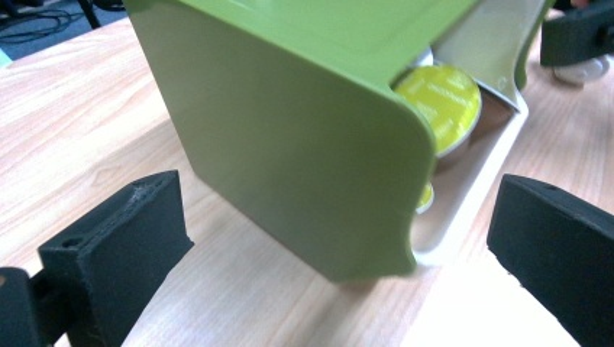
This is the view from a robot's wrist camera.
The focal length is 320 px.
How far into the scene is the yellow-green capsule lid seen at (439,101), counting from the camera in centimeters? around 12.5 cm
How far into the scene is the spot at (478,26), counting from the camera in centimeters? around 15.4 cm
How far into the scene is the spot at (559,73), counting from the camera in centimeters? around 28.8 cm
